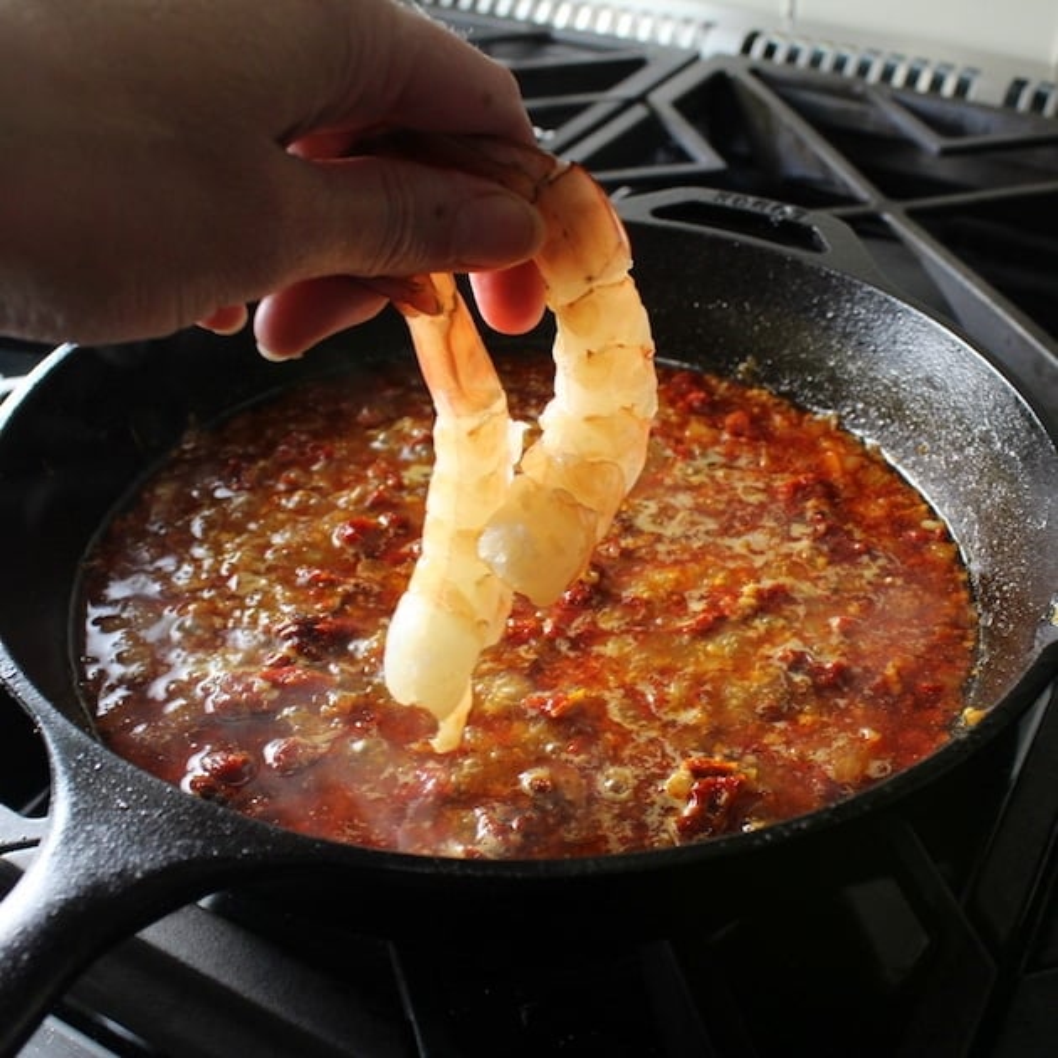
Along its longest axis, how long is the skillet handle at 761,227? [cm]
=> 9.0 centimeters
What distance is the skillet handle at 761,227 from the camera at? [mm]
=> 631 millimeters
